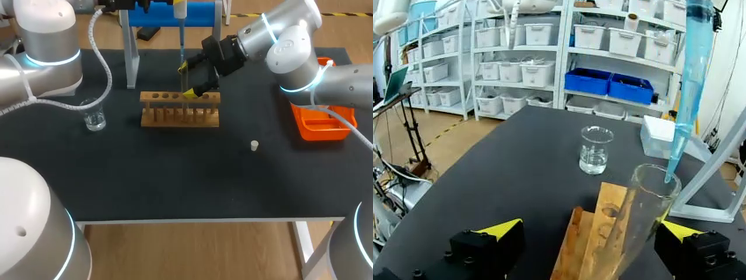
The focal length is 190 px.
Any idea how far the spot at (506, 91) is from the spot at (577, 146)? Report lengths in m. A rough figure will do. Leave out the unit.
2.2
what depth is the spot at (629, 11) at
Report lengths in m. A rough figure will do. Leave out the unit.
1.3
How much distance separates the camera from the spot at (566, 156)? Report lengths in m. A rough figure will do. Leave out the unit.
0.4
what is distance of the spot at (577, 146) to the camera
Report lengths in m. A rough figure will do. Leave out the unit.
0.5
Which of the spot at (506, 91) and the spot at (651, 135) is the camera farther from?
spot at (506, 91)
What's the distance to the spot at (443, 115) from the camera position? Report lengths in m. A rough figure will do. Leave out the unit.
2.6
I need to know: is the spot at (562, 8) over 3m from the camera? Write 1 for yes and 0 for no.
0
Checking: how far is the spot at (562, 8) from the spot at (566, 156)? Report lengths in m. A rough figure will do. Leave out the unit.
1.6
